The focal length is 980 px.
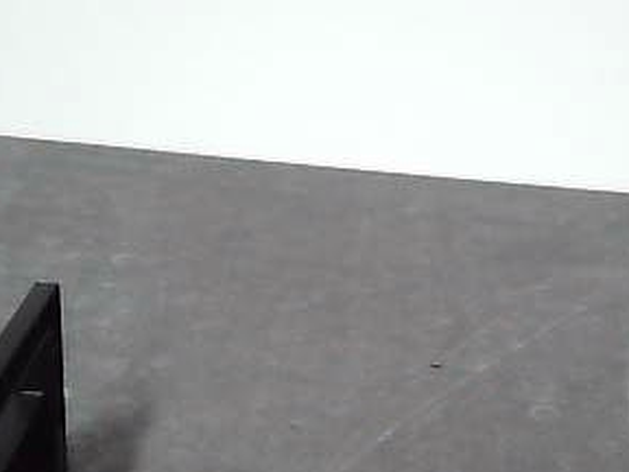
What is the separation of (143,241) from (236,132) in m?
0.181

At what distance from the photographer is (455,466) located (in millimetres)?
393

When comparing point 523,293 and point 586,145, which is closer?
point 523,293

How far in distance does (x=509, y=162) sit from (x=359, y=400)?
35.4cm

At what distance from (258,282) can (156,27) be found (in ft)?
0.833

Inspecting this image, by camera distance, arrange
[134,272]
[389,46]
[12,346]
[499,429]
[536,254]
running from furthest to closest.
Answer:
[389,46], [536,254], [134,272], [499,429], [12,346]

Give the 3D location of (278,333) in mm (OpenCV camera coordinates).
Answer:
(-18, 48, 488)

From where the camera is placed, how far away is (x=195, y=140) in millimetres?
740

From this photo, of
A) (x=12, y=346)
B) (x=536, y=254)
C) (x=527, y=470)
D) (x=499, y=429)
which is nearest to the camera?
(x=12, y=346)

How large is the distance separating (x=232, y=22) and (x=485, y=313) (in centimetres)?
30.0

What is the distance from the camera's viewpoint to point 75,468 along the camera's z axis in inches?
14.61

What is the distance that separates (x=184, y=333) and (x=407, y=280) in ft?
0.477

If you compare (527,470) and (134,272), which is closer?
(527,470)

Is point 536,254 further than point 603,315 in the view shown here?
Yes

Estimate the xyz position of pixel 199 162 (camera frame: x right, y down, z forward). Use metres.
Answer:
(-0.083, -0.053, 0.725)

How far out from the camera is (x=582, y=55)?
2.321 feet

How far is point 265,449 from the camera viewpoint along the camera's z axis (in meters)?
0.392

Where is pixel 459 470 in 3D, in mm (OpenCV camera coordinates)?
(59, 95, 390)

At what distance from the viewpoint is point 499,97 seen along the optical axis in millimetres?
720

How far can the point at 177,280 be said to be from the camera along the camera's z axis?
53.5 cm

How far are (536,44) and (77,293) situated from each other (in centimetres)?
37.9

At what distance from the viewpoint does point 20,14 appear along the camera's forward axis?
27.99 inches

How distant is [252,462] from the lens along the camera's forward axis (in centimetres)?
38.4
